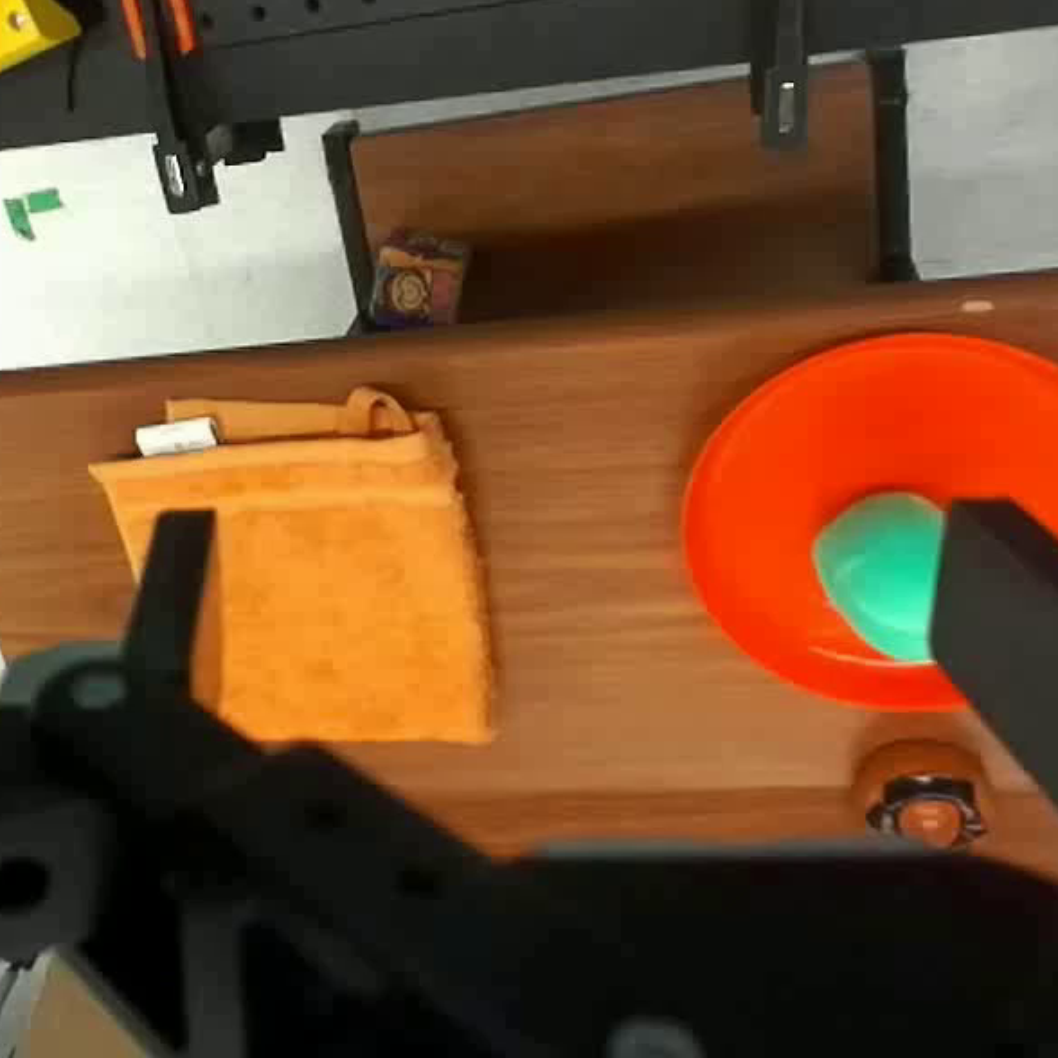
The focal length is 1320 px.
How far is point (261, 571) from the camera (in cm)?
65.2
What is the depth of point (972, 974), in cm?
8.5
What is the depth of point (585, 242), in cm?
119.6
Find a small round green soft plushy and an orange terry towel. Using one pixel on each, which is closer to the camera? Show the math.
Small round green soft plushy: at (871, 551), depth ≈ 53.9 cm
Orange terry towel: at (342, 659), depth ≈ 66.1 cm
Compare the depths: 53.9 < 66.1
Answer: small round green soft plushy
